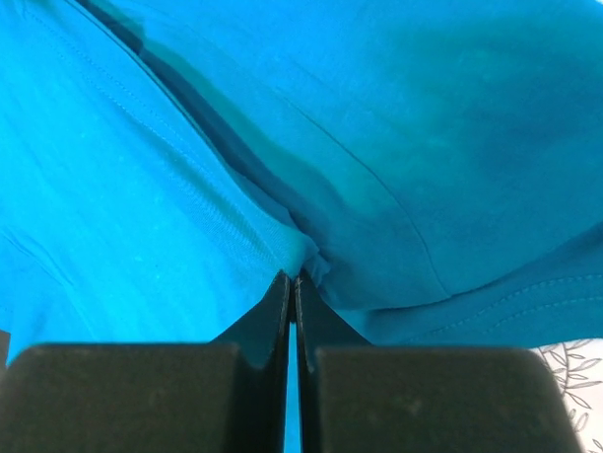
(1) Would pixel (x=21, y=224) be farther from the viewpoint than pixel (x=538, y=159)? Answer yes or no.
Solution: Yes
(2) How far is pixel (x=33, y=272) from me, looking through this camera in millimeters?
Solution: 275
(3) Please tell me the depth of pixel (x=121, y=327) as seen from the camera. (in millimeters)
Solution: 247
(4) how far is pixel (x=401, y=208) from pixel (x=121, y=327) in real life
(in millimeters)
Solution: 201
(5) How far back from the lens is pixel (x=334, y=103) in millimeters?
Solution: 135
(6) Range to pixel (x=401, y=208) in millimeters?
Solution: 134
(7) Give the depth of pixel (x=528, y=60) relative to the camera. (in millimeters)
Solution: 105
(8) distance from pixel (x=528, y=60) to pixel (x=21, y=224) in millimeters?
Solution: 310
